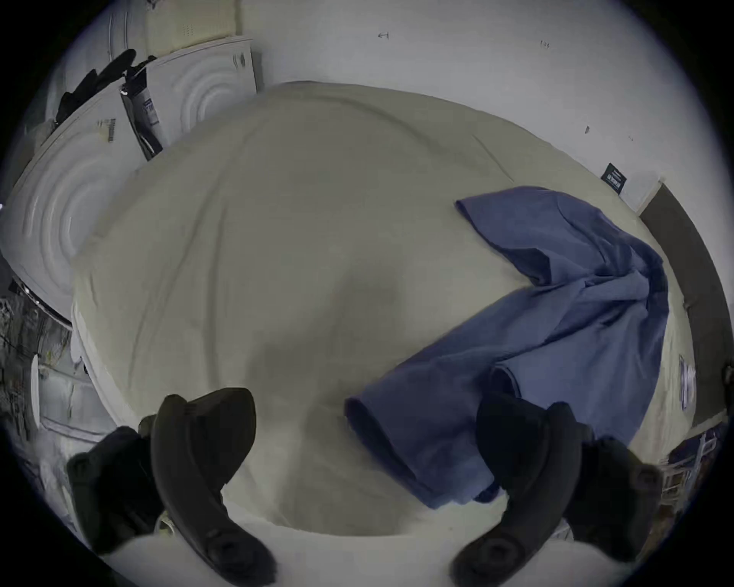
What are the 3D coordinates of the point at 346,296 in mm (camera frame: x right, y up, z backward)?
(-14, -1, -146)

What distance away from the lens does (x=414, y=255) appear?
16.5 centimetres

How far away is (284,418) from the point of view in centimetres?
10.9

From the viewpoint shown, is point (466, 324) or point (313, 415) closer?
point (313, 415)

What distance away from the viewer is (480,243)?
6.97 inches

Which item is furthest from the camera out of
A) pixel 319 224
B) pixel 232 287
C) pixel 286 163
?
pixel 286 163

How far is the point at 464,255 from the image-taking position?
169mm

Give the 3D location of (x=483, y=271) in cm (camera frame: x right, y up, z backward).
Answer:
(9.6, 1.9, -16.3)

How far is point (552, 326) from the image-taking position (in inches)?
5.03

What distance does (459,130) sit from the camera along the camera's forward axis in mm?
339

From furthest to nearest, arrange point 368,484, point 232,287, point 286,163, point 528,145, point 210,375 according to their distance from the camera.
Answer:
point 528,145, point 286,163, point 232,287, point 210,375, point 368,484

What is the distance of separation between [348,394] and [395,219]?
14.4cm

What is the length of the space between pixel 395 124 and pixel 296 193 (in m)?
0.261

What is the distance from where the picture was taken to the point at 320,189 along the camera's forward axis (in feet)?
0.654

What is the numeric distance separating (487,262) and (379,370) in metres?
0.128

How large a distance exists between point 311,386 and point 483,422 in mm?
94

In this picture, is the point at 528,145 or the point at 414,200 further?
the point at 528,145

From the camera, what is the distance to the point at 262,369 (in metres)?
0.120

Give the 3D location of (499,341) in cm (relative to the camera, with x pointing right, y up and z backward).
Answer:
(8.6, -3.0, -12.2)

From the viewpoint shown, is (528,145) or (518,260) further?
(528,145)

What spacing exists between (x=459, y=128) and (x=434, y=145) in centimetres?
17.9

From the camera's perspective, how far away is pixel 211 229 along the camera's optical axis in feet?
0.564

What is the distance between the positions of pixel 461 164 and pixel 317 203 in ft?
0.691
